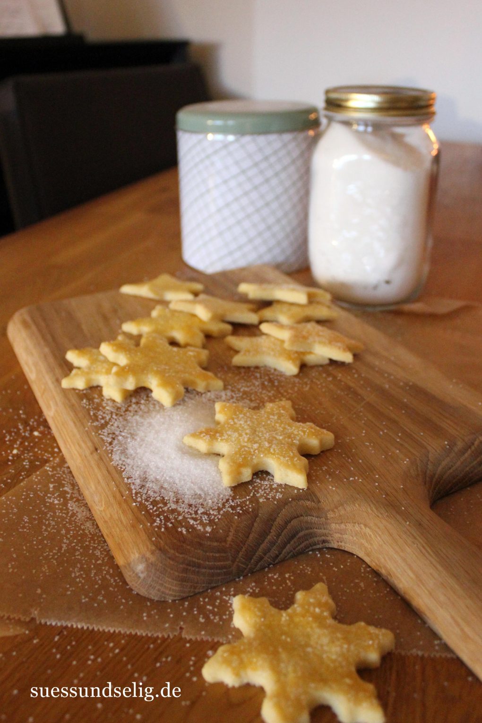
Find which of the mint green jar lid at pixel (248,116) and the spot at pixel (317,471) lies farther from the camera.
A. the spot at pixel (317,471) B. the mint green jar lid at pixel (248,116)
B
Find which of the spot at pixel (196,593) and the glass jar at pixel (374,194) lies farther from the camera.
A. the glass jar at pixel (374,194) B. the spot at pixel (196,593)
A
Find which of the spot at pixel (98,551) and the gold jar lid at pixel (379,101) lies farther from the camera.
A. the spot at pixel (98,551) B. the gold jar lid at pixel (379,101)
B
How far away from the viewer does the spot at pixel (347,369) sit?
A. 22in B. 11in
A
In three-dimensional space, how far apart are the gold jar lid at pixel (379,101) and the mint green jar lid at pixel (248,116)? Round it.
5in
